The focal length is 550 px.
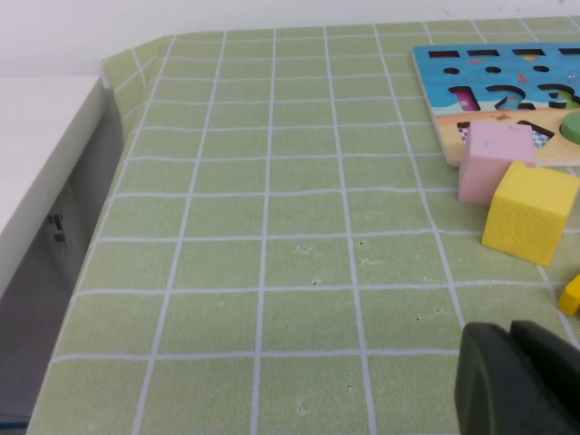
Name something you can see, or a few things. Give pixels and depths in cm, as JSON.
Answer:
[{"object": "board", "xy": [432, 86], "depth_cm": 49.6}, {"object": "green bench", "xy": [273, 273], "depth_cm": 32.8}]

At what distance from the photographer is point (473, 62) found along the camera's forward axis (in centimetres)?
53.1

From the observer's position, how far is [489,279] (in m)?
0.32

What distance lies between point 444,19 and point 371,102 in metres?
0.21

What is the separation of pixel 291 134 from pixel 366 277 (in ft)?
0.57

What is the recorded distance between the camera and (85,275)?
0.33m

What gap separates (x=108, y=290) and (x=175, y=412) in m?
0.10

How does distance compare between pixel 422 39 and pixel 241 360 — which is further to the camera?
pixel 422 39

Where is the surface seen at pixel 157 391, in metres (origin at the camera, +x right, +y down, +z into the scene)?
(-0.064, 0.081, 0.265)

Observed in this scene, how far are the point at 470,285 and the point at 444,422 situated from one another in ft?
0.30

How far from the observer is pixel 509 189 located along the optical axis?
320mm

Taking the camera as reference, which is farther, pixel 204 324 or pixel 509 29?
pixel 509 29

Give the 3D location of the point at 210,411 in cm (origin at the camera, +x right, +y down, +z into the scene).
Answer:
(-3.8, 8.7, 25.6)

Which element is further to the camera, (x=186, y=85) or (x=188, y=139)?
(x=186, y=85)

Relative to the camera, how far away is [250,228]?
14.21 inches

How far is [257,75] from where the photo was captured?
540 millimetres

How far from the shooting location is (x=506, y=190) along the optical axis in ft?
1.05

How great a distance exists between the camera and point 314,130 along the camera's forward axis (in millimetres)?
458
